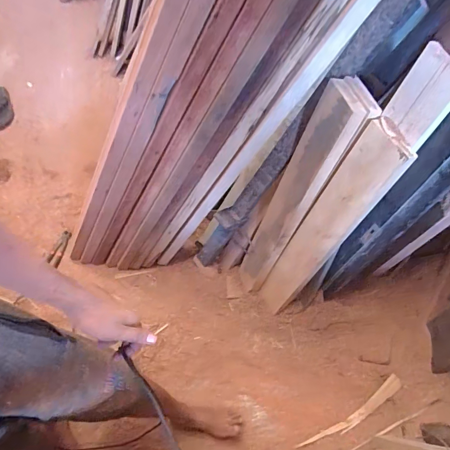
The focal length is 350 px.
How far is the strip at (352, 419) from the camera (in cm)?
110.8
